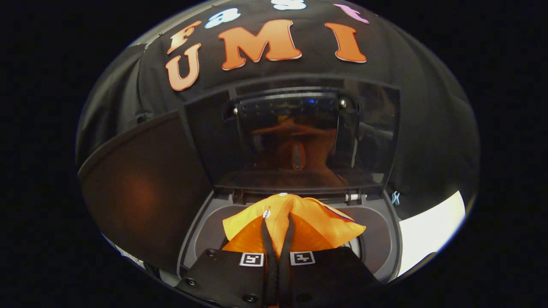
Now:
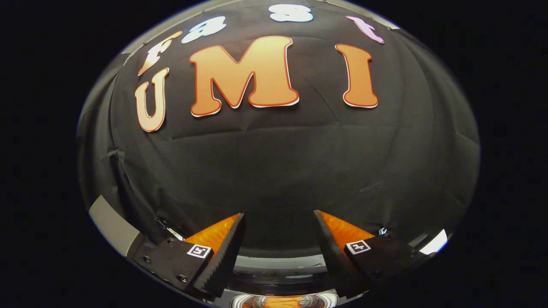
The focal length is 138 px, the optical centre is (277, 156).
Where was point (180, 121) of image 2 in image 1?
[212, 75]
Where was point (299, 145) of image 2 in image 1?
[305, 84]
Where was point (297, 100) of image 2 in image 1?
[300, 55]
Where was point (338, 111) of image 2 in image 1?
[333, 63]
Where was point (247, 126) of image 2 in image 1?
[265, 73]
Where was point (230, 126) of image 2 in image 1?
[253, 74]
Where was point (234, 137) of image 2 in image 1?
[256, 81]
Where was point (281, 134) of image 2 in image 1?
[291, 77]
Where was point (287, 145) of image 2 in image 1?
[296, 84]
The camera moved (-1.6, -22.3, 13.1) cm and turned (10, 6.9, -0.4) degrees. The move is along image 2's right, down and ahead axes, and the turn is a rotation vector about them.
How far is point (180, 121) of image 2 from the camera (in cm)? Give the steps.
Match in image 1: (212, 75)
Lens distortion: too large to triangulate
Depth by eye ≈ 41.7 cm
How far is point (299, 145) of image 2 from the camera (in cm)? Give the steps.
Match in image 1: (305, 84)
Lens distortion: too large to triangulate
Depth by eye ≈ 45.7 cm
